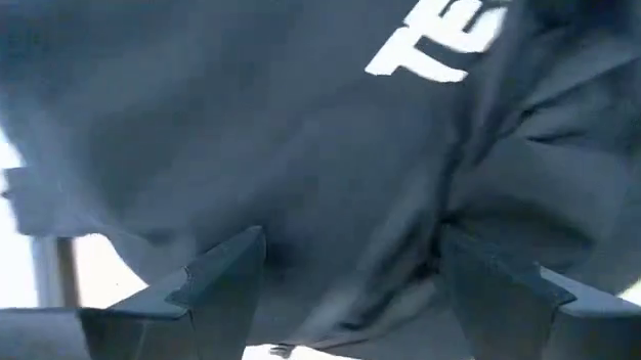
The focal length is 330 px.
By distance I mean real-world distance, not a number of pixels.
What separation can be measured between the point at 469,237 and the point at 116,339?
0.08m

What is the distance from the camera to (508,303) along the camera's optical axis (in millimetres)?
70

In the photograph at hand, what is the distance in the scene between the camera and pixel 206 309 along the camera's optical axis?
0.06m

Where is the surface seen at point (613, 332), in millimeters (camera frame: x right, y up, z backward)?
(43, -22, -48)

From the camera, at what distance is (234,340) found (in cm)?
8.0

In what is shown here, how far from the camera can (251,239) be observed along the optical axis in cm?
9.2

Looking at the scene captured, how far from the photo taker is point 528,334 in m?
0.06

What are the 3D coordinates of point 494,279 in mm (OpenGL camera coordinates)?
(39, -23, -74)

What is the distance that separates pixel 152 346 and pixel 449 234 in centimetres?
8.1

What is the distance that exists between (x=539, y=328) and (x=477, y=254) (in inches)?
0.88

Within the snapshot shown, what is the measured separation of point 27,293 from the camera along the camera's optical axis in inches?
9.03

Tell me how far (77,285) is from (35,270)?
28 mm

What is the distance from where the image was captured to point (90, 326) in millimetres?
36

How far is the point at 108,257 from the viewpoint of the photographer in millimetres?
228

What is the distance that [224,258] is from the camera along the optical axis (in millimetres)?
79

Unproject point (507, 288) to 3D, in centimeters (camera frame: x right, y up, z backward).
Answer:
(4.0, -2.3, -7.0)

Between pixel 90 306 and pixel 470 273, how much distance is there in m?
0.26
